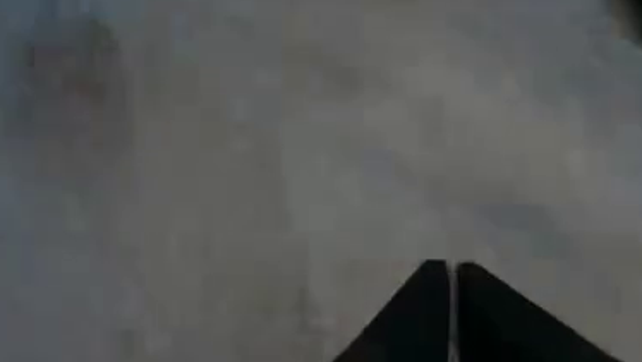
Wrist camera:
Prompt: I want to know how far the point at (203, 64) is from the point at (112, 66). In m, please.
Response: around 0.026m

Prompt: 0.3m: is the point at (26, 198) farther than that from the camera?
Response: no

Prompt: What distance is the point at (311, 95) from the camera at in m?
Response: around 0.170m

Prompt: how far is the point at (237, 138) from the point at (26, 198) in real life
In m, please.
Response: around 0.059m

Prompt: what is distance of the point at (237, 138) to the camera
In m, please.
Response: around 0.167m

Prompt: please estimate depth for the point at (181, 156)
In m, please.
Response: around 0.166m

